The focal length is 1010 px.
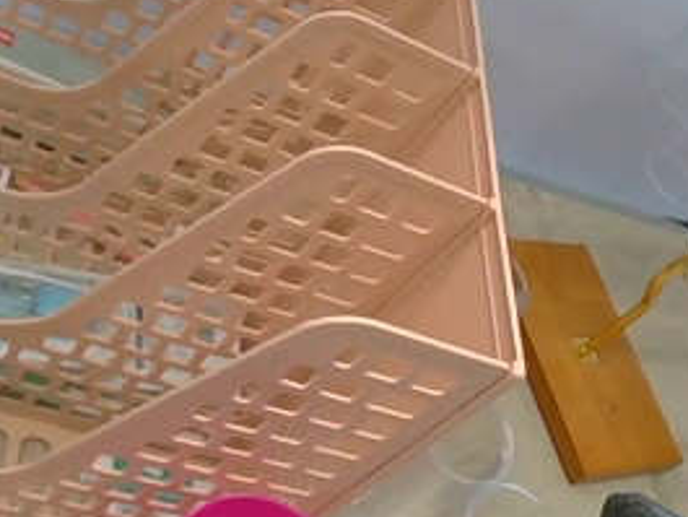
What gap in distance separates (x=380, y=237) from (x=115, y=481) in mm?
157

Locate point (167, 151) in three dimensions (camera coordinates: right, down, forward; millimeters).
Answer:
(-87, -52, 504)

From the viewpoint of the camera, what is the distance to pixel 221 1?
533 mm

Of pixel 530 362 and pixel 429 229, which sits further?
pixel 530 362

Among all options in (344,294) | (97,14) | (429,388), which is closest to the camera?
(429,388)

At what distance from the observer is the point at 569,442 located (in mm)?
761

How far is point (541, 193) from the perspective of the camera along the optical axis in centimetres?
96.1

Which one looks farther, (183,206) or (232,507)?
(183,206)

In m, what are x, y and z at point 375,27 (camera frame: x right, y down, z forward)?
(0.014, -0.099, 0.449)

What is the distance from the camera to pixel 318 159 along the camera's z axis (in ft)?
1.296

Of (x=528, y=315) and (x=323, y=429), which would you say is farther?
(x=528, y=315)

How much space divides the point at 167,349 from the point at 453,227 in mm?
160

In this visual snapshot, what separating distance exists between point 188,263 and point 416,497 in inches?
6.10

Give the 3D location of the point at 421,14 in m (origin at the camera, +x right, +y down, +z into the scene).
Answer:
(0.040, -0.125, 0.536)

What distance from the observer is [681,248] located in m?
1.043

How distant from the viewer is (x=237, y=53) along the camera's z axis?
22.00 inches

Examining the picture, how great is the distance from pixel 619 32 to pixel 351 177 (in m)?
0.532

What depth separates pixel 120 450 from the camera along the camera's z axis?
0.414m

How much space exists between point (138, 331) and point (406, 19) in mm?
214

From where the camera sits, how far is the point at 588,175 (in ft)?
3.269

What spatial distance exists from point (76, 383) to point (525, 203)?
0.526 m

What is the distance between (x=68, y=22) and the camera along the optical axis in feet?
2.108

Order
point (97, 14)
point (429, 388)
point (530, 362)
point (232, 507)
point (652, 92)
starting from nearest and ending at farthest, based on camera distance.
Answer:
point (429, 388)
point (232, 507)
point (97, 14)
point (530, 362)
point (652, 92)
